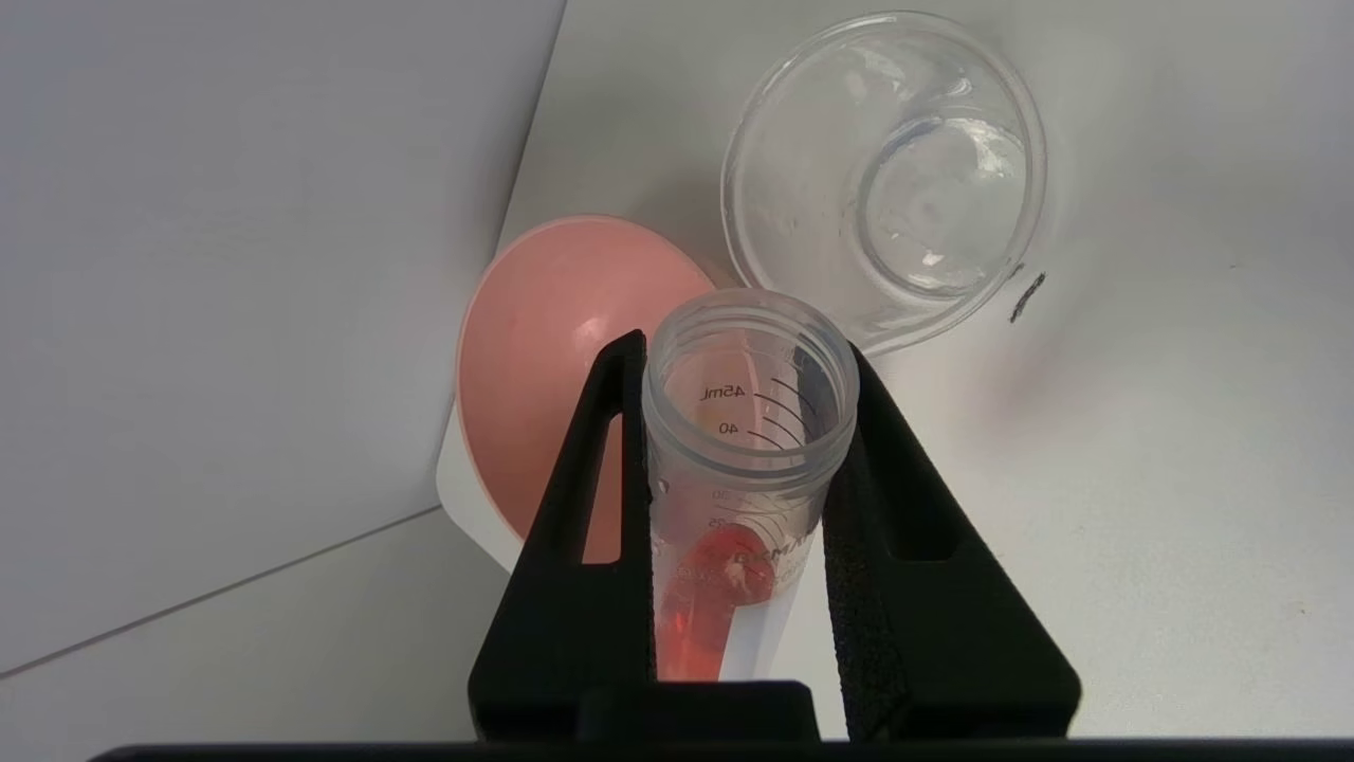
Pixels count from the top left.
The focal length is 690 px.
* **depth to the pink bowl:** 31.5 centimetres
